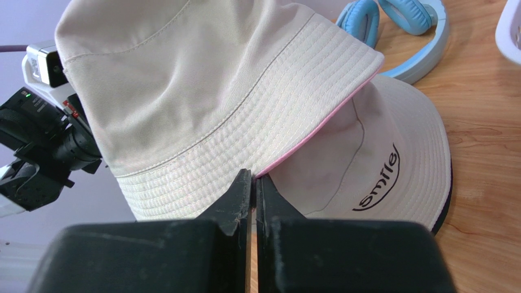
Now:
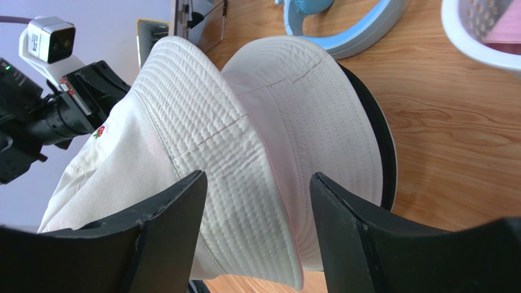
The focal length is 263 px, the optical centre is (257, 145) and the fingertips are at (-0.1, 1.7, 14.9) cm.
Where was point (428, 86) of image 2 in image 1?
[474, 110]
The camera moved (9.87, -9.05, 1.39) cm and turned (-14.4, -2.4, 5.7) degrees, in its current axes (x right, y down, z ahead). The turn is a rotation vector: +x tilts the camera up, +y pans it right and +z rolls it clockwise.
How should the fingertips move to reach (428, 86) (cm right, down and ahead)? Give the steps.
Match in image 1: (474, 110)
Lens distortion: small
With the camera's turn undone = (474, 110) rotated by (14.4, 2.4, -5.7) degrees = (504, 11)
Parallax in x = 504 - 428 = 76 px
Pixels from centre = 504 - 257 = 247 px
Depth = (focal length * move right - pixels from centre * move ahead) / parallax = (263 * 9.87 - 247 * 1.39) / 76 = (2595.81 - 343.33) / 76 = 2252.48 / 76 = 29.6 cm
Right of the camera ~ 19.5 cm
Down from the camera ~ -6.8 cm
From the fingertips = (right, down, depth) - fingertips = (19.5, -6.8, 29.6) - (-0.1, 1.7, 14.9) = (19.6, -8.5, 14.7) cm
Between the fingers? no
